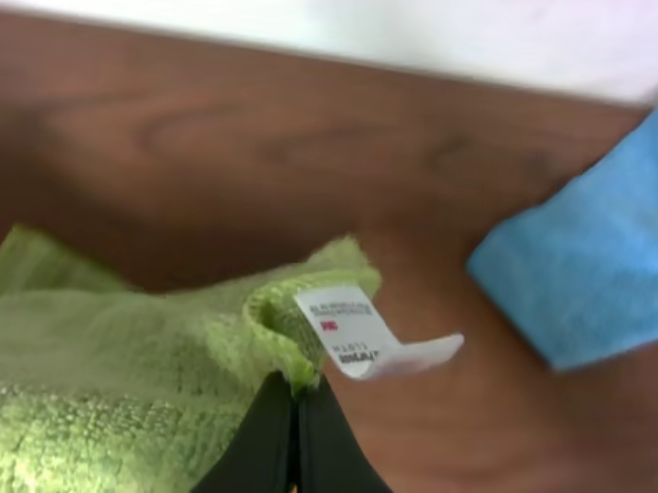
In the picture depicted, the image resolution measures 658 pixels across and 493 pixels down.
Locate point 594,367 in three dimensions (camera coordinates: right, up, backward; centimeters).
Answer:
(19.9, -9.1, -34.9)

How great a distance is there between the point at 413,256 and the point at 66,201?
270 millimetres

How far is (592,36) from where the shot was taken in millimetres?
394

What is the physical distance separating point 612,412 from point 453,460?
128mm

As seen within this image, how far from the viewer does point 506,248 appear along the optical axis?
0.356m

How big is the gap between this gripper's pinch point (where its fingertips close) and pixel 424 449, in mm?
253

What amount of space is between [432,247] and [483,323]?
2.71 inches

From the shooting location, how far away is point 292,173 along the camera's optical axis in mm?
359

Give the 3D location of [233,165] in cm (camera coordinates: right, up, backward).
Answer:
(-7.7, 6.6, -35.3)

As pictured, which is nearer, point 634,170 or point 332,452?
point 332,452

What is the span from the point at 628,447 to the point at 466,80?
1.051 feet

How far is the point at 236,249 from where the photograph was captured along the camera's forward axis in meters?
0.333

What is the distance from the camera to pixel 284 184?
35.5 centimetres

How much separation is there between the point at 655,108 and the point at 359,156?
0.285 meters

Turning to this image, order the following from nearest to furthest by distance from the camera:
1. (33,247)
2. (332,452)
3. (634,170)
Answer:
(332,452) < (33,247) < (634,170)

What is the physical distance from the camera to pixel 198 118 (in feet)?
1.183

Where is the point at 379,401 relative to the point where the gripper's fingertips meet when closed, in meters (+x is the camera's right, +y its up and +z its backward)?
(0.043, -0.075, -0.222)

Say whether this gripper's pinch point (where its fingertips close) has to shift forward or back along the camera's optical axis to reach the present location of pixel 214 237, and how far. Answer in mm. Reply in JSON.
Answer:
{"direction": "forward", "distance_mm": 238}

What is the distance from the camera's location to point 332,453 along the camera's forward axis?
6.1 cm

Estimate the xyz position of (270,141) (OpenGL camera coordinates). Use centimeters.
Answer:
(-4.8, 8.7, -36.4)

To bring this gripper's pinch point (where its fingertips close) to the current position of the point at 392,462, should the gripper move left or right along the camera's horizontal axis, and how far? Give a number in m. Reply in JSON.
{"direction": "right", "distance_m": 0.051}

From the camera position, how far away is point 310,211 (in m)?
0.351

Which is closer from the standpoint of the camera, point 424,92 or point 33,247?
point 33,247

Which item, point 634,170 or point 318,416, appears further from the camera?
point 634,170

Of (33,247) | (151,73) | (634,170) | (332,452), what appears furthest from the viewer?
(634,170)

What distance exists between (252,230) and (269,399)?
0.879 ft

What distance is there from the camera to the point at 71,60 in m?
0.358
